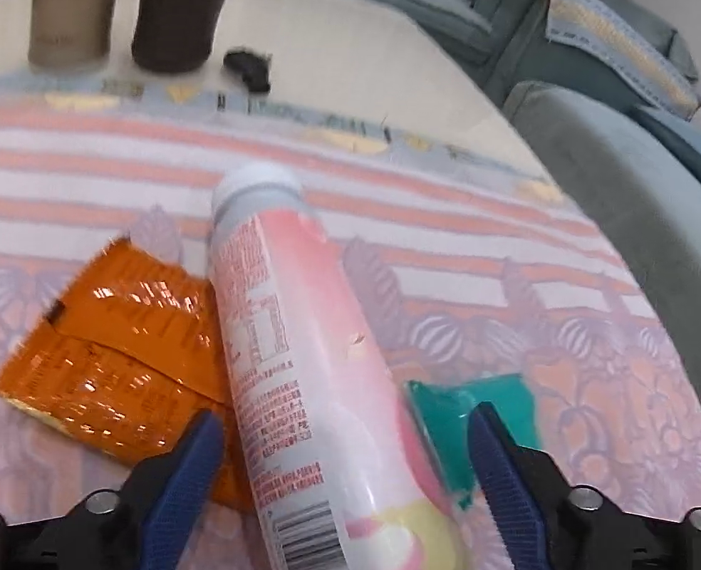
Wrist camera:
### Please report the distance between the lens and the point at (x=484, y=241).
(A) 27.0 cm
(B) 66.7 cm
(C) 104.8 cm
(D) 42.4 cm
A

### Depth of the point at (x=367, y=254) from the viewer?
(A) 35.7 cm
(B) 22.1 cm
B

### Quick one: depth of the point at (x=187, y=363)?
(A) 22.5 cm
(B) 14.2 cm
B

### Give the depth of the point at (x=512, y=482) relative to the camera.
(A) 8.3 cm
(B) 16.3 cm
A

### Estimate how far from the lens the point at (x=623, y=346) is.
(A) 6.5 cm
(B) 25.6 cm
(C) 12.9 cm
B

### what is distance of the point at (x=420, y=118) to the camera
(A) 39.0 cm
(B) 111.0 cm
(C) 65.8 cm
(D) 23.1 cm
A

